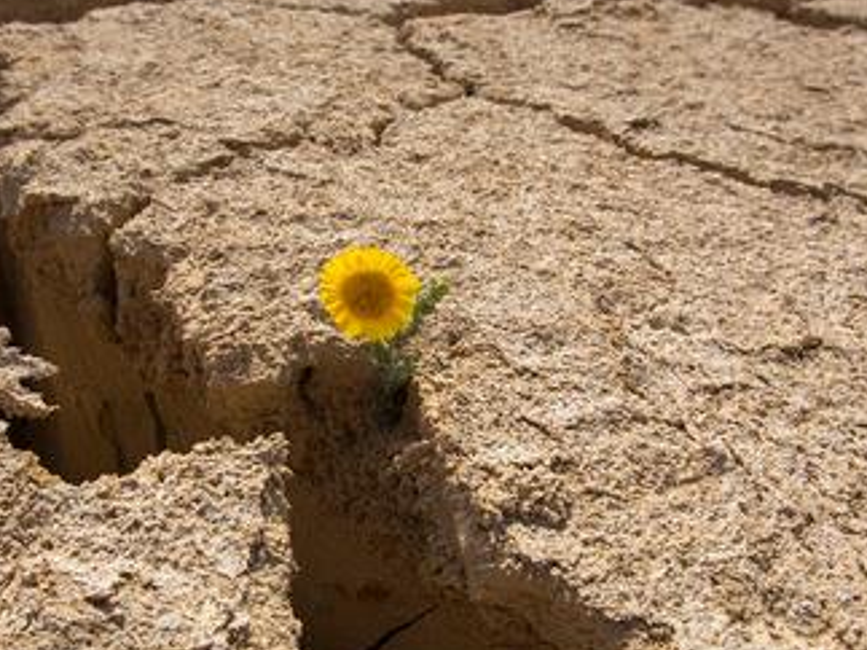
**Between the yellow flower at pixel (x=369, y=294) and point (x=135, y=551), which is nearer the lens? Tell me briefly.**
Point (x=135, y=551) is closest.

**Can you tell if point (x=194, y=506) is closer to the camera than point (x=661, y=237)? Yes or no?**
Yes

**So how far away from us is point (x=390, y=329) in this picture, in cm? Tell me briefly.**
I'd say 39.3cm.

